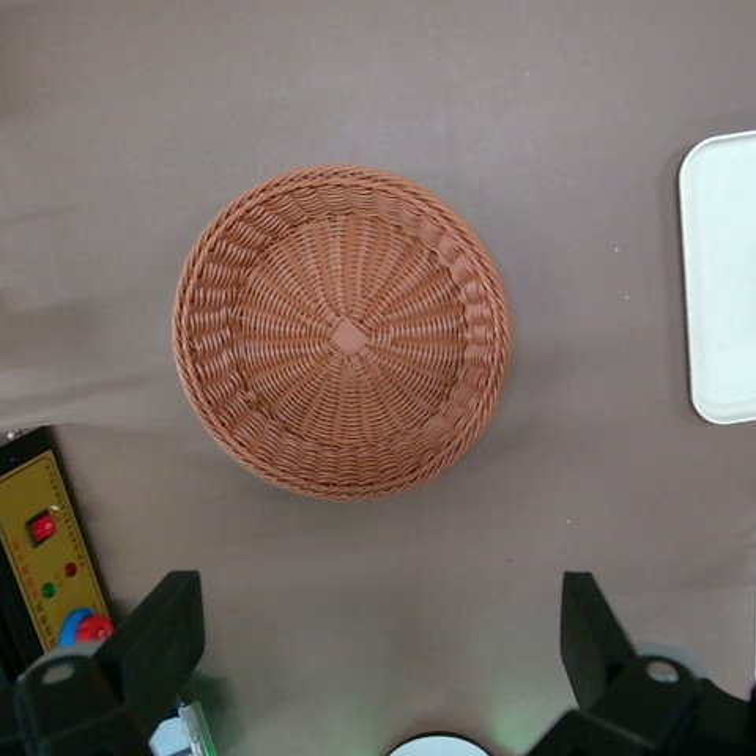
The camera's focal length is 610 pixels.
the reddish-brown wicker basket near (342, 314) lateral side vs the fingertips: left
the reddish-brown wicker basket distance along gripper axis: 41.7 cm
Wrist image vertical direction from the tool axis for the reddish-brown wicker basket: up
